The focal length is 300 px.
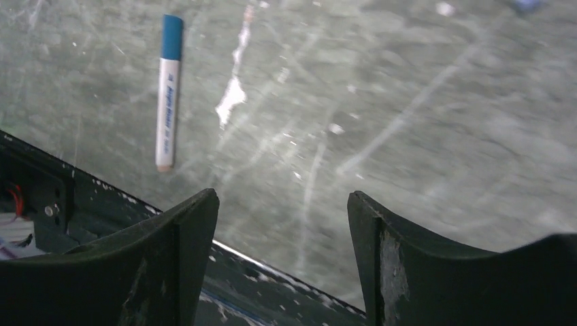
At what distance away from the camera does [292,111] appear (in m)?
0.212

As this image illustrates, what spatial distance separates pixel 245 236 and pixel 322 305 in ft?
0.292

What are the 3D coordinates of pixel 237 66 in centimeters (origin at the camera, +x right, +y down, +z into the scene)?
(-4.1, -6.9, 21.4)

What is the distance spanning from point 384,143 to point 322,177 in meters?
0.050

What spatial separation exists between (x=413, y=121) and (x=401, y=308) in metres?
0.139

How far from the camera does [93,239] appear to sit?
307 millimetres

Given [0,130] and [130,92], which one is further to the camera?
[0,130]

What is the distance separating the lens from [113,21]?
0.233 m

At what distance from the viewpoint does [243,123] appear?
22.6 cm

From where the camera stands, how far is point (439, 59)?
177mm

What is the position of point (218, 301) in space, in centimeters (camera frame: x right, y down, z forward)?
(-7.3, 13.5, 28.2)

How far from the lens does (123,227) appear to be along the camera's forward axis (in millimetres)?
296

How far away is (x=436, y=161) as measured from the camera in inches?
7.64

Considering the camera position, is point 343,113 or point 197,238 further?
point 343,113

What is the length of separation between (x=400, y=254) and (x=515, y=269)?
0.121 feet

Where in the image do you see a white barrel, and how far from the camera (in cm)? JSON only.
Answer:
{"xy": [165, 109], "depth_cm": 23.3}

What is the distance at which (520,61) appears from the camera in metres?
0.166

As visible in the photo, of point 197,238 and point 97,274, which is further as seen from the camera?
point 197,238
